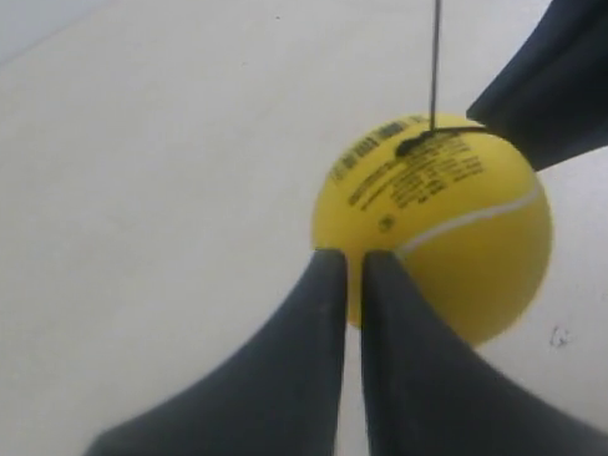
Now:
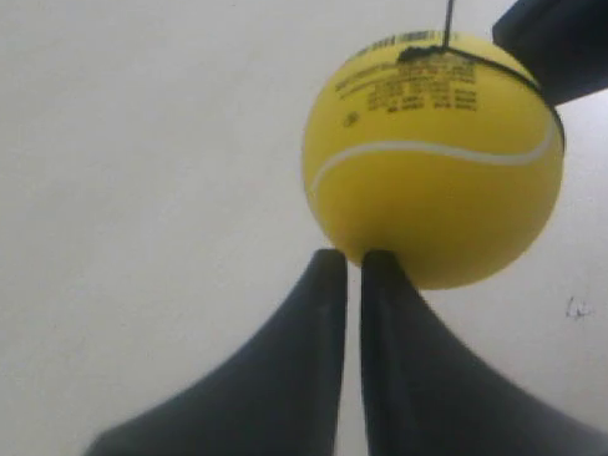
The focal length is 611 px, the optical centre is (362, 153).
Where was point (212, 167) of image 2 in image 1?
[226, 218]
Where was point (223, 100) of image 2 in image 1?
[235, 155]
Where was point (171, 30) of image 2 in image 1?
[186, 92]
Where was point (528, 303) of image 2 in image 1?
[517, 333]
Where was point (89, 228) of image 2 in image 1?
[115, 279]
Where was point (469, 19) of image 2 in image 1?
[460, 69]
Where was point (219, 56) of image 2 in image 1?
[231, 115]
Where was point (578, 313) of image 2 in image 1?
[562, 341]
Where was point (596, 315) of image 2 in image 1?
[579, 343]
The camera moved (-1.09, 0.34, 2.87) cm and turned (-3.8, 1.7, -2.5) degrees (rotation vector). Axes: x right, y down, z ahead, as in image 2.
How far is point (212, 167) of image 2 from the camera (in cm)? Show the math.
Match in image 1: (226, 218)
Lens distortion: small
Corrected for the turn = (226, 218) rotated by (3.8, -1.7, 2.5) degrees = (206, 171)
Parallax in x = 206 - 212 = -6 px, too small to triangulate
Depth ≈ 32.3 cm
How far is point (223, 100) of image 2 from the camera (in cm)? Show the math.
Match in image 1: (235, 155)
Lens distortion: small
Corrected for the turn = (235, 155) rotated by (3.8, -1.7, 2.5) degrees = (217, 108)
Parallax in y = 108 - 100 = 8 px, too small to triangulate
Depth ≈ 36.7 cm
